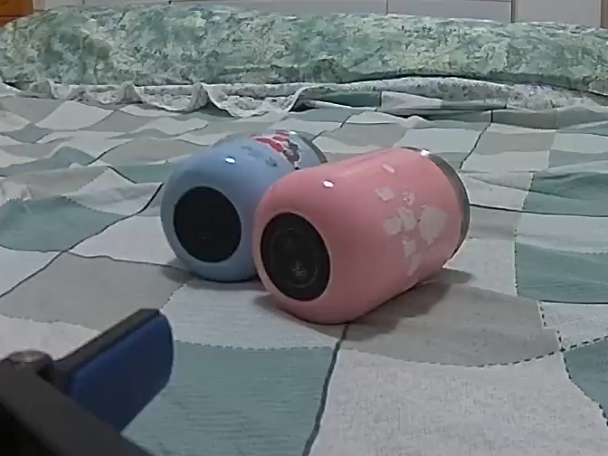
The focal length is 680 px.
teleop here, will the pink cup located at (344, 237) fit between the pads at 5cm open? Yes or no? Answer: no
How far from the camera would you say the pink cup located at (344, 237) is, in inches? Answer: around 12.5in
